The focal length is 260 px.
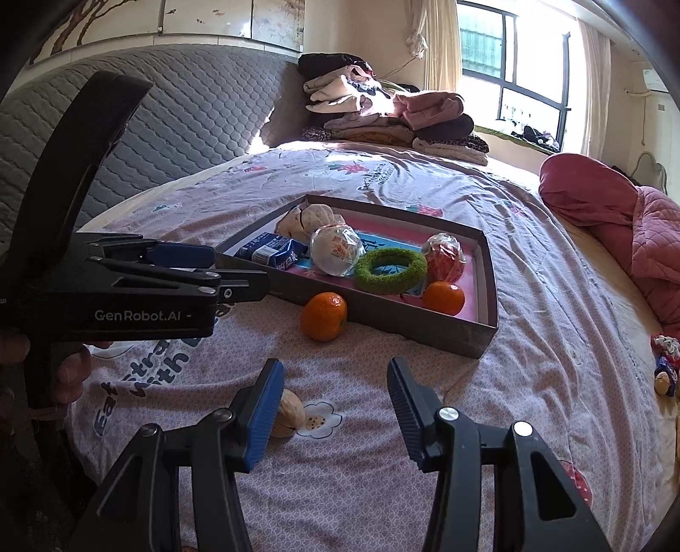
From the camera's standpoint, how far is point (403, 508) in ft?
0.376

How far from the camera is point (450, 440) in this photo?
6.4cm

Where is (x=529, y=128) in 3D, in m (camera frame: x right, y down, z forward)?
(2.161, -1.904, 1.851)

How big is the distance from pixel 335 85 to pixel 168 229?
3.975 feet

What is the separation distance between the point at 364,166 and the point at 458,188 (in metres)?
0.268

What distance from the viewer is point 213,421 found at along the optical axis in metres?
0.071

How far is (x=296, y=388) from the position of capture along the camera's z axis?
179mm

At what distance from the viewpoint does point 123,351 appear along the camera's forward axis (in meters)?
0.187

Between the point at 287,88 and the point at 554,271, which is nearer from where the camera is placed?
the point at 554,271

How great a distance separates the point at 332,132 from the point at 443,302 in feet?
4.387

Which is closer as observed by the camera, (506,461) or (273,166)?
(506,461)

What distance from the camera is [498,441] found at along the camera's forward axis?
6.3 cm

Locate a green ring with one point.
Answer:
(390, 271)

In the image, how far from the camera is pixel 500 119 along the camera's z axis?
7.105ft

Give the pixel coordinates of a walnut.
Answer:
[289,414]

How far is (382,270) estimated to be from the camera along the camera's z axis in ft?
0.970

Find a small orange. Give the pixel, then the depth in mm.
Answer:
(443,297), 218 mm

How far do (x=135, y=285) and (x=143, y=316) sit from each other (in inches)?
0.55

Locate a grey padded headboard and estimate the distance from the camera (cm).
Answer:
(169, 115), 57.0 cm

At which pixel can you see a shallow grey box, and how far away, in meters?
(383, 316), 0.218 meters

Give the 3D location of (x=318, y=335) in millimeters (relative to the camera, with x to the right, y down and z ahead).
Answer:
(-15, 30, 205)

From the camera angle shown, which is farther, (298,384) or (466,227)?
(466,227)
